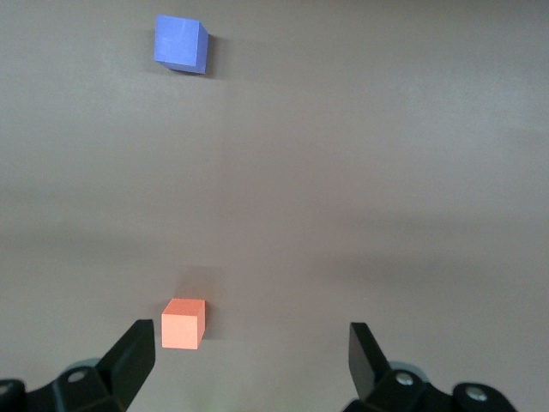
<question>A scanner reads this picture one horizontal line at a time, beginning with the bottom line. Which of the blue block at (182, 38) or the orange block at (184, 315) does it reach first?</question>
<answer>the orange block</answer>
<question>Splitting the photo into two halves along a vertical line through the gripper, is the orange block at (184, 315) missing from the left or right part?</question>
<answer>right</answer>
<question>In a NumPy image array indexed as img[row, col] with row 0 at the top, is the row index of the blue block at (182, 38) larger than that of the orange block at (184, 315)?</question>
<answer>no</answer>
